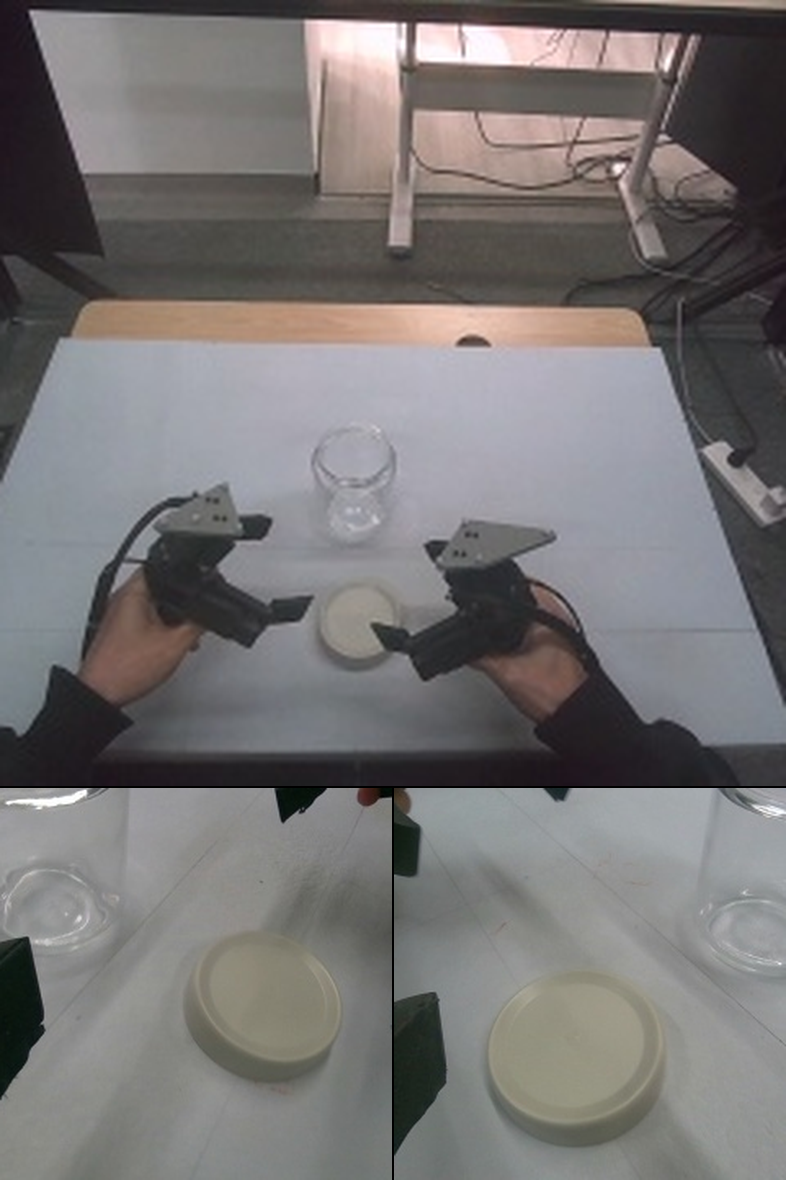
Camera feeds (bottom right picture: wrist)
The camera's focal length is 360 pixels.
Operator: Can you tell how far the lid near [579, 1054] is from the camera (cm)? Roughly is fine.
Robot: 16 centimeters, roughly.
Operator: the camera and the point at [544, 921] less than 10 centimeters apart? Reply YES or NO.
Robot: NO.
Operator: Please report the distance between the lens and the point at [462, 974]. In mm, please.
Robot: That's 217 millimeters.
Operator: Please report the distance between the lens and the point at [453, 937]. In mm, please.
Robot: It's 239 millimeters away.
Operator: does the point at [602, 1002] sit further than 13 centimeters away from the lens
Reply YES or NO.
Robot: YES.
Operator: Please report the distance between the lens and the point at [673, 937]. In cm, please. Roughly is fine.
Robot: Somewhere near 22 centimeters.
